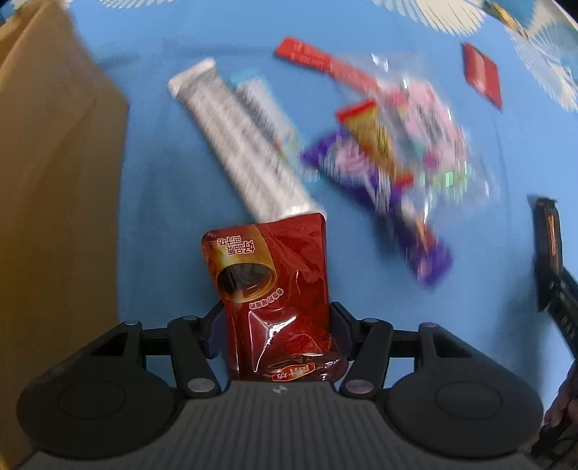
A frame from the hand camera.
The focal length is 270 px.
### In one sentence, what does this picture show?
A black gripper is at a dark red packet on a blue surface, with several colourful wrappers scattered beyond it and a brown object along the left side.

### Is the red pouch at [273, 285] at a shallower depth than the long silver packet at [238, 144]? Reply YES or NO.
YES

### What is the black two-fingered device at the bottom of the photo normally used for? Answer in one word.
Grasping

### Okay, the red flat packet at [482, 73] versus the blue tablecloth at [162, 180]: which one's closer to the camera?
blue tablecloth

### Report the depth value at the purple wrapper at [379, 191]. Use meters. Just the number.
0.178

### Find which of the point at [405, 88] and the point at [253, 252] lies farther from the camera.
point at [405, 88]

